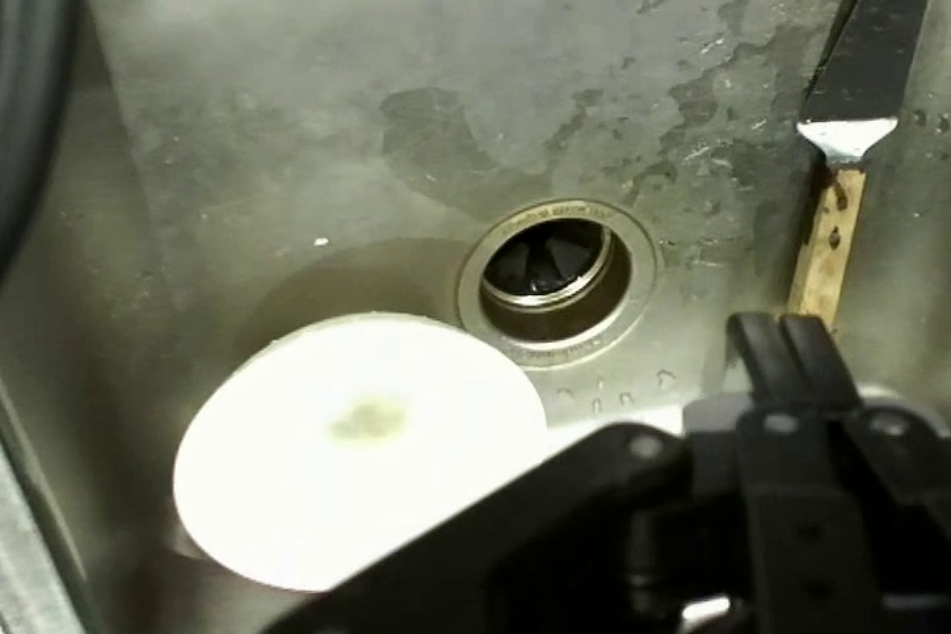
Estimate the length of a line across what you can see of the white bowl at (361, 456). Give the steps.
True span ≈ 16.8 cm
Edges: (186, 533), (497, 349)
Span in the image = sqrt((497 - 186)^2 + (533 - 349)^2) = 361 px
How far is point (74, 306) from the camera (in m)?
0.412
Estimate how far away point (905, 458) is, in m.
0.120
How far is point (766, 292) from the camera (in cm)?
57.9
